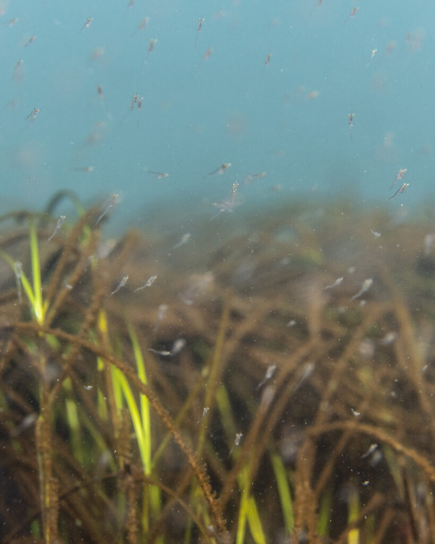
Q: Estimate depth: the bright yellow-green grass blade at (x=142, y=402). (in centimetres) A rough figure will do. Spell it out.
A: eighteen centimetres
